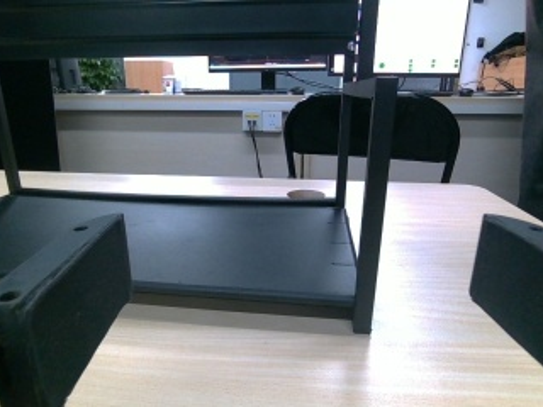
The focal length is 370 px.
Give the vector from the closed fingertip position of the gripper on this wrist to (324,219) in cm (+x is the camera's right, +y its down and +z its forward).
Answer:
(4.0, 0.8, 22.0)

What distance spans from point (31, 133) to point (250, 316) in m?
1.376

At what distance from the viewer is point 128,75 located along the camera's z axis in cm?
406.1

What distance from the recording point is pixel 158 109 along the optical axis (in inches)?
62.34

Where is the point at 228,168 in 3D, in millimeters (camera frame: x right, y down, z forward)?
(-194, -156, 1655)

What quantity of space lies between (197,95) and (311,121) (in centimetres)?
81.2

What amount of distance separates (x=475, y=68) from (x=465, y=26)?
7.687 ft

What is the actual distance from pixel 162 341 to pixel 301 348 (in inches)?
3.00

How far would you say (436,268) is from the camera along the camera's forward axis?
0.292 metres

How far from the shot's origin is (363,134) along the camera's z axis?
900mm

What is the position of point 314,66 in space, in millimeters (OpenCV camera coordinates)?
(214, -678, 1831)

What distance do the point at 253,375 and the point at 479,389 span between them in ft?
0.351

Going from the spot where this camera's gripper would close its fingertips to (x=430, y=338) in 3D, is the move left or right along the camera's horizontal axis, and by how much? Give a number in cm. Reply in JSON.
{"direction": "right", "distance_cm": 8.2}

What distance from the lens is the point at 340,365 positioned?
0.614 feet

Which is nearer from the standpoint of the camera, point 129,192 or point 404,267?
point 404,267

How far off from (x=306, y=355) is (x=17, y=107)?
1.443m

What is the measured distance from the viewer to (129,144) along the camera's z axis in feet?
5.375

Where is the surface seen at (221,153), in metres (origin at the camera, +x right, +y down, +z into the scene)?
(-0.222, -0.222, 1.636)

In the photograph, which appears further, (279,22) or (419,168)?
(419,168)

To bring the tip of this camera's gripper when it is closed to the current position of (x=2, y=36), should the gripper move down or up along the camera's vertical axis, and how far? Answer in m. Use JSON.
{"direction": "up", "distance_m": 0.152}

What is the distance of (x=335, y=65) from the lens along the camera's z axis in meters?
1.795

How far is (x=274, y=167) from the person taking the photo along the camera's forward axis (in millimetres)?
1635

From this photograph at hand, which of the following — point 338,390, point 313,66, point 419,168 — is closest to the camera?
point 338,390

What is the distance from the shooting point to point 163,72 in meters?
3.915

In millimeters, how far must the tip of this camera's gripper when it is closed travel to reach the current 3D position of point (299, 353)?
111

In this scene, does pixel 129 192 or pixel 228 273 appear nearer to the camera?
pixel 228 273

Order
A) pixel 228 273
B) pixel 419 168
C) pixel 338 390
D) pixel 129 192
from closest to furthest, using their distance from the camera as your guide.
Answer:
pixel 338 390
pixel 228 273
pixel 129 192
pixel 419 168
